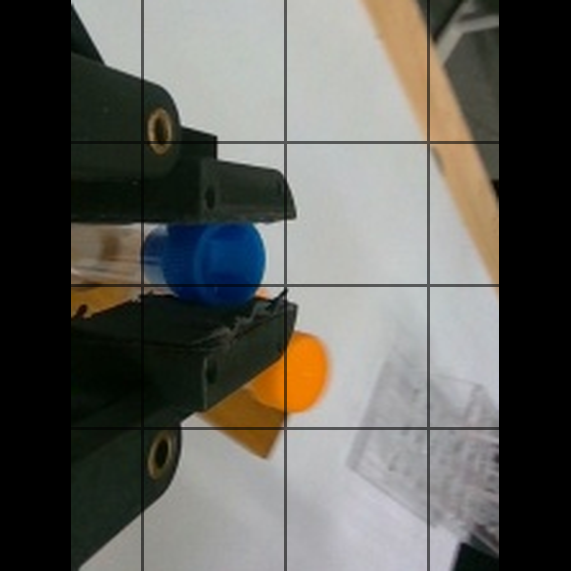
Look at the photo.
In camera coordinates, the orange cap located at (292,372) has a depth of 15 centimeters.
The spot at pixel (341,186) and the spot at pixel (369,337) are 11 centimeters apart.
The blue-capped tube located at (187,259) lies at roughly 9 centimeters from the camera.
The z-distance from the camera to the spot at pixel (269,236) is 32 centimeters.
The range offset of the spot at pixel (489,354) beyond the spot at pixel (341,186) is 21 centimeters.
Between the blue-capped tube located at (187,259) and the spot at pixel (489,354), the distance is 53 centimeters.
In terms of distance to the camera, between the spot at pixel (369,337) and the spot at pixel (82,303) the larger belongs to the spot at pixel (369,337).
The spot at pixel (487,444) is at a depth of 40 centimeters.
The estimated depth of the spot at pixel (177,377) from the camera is 7 centimeters.
